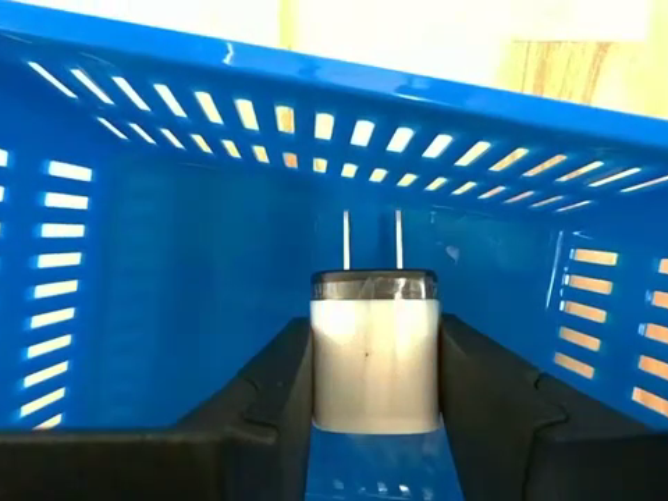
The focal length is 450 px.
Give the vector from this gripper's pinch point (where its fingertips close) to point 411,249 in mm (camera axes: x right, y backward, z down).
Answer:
(10, -9, -20)

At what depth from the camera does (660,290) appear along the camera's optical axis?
9.2cm

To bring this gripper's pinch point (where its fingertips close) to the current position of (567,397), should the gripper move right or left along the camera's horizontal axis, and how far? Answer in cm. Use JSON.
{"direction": "right", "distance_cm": 2.5}

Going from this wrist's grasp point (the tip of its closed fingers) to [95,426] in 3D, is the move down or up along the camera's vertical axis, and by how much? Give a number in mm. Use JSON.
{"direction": "down", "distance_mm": 27}

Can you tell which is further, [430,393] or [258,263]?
[258,263]

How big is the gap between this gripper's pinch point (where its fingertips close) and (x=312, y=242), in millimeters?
29

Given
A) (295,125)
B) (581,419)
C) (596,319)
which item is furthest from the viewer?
(596,319)

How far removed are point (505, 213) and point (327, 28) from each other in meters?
0.07

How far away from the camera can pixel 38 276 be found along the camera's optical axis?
99mm

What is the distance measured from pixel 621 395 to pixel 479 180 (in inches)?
2.30

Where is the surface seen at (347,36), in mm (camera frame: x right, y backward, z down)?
(3, -114, -54)

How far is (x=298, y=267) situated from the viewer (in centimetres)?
11.8

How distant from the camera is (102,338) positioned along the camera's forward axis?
118 millimetres

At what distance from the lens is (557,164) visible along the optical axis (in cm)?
8.0

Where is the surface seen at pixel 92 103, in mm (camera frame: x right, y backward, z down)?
(-46, -86, -28)

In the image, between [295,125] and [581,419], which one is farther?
[295,125]

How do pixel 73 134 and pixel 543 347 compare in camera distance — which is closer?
pixel 73 134

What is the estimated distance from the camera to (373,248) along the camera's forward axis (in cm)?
11.8

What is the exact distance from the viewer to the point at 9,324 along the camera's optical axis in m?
0.09

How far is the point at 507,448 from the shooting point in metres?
0.07

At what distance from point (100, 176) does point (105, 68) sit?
0.05 m

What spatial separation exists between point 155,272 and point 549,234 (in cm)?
10.4

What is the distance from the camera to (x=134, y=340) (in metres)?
0.12

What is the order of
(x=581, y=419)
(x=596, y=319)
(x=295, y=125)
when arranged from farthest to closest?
(x=596, y=319)
(x=295, y=125)
(x=581, y=419)

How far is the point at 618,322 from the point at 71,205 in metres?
0.13

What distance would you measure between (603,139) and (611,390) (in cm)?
6.5

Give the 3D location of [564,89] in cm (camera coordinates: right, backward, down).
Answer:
(6.1, -11.8, -4.3)
